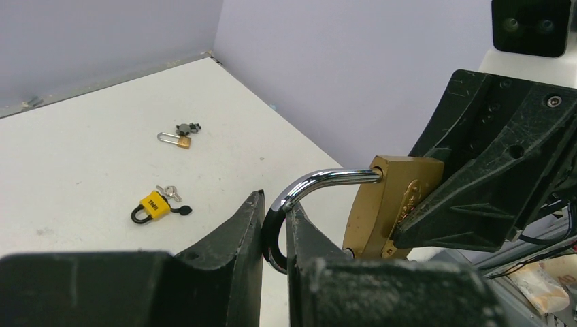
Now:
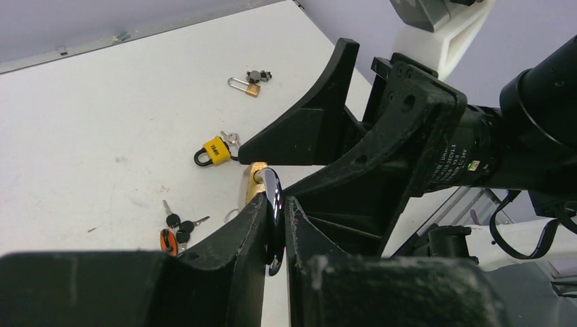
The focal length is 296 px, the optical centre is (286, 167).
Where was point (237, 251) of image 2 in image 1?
on the gripper
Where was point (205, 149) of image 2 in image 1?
[142, 206]
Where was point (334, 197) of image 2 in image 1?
moved
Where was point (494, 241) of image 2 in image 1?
hidden
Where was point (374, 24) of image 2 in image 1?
[287, 74]
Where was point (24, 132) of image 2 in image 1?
out of view
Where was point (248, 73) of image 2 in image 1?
[177, 126]
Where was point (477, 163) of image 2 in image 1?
moved
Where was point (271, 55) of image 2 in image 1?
[197, 108]
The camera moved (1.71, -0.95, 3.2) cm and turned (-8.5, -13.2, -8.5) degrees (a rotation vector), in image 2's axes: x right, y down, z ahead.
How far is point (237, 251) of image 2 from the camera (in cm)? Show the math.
Same point in image 1: it moves with the camera, so can't triangulate
Depth: about 7.9 cm
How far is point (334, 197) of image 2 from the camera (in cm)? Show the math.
Same point in image 1: it moved, so can't triangulate
Depth: about 14.9 cm
